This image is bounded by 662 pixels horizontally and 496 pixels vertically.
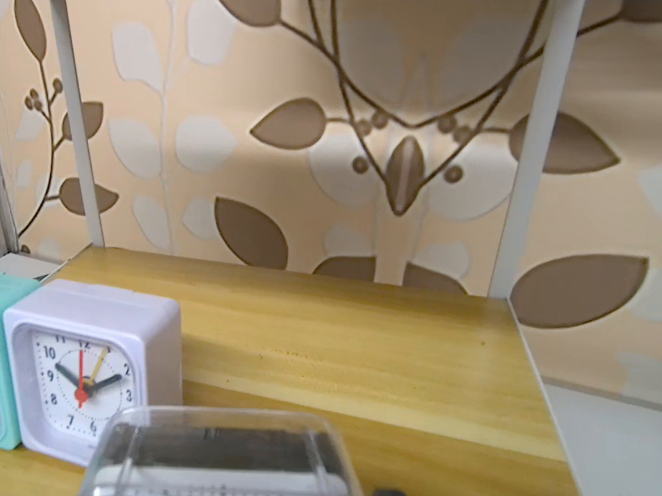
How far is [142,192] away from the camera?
583mm

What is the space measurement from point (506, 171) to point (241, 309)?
310 mm

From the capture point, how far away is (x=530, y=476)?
0.651 feet

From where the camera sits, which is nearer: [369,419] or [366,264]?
[369,419]

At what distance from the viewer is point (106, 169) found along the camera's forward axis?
1.911 feet

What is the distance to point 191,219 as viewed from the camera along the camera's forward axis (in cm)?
58.0

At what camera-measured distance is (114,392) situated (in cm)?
15.5

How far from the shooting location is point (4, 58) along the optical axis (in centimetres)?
55.5

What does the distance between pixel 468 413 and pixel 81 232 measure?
594 millimetres

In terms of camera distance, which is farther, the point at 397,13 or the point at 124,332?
the point at 397,13

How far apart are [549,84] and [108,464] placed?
26.4 cm

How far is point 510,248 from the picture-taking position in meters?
0.303

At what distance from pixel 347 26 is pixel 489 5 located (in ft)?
0.379

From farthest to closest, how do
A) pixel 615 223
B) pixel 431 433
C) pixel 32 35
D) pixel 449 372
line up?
pixel 32 35, pixel 615 223, pixel 449 372, pixel 431 433

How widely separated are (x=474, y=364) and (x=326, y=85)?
12.50 inches

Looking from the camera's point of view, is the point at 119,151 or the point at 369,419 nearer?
the point at 369,419

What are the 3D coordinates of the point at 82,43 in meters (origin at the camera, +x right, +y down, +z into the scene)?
(-0.304, -0.237, 0.526)

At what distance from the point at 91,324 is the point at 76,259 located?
19.2 centimetres

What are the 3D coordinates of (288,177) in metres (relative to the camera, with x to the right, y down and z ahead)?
(-0.051, -0.073, 0.530)

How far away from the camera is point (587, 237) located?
0.496 m

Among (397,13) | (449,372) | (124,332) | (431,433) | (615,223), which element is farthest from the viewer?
(615,223)

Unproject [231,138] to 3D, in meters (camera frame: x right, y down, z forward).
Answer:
(-0.116, -0.117, 0.528)

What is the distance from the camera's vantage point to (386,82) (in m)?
0.474
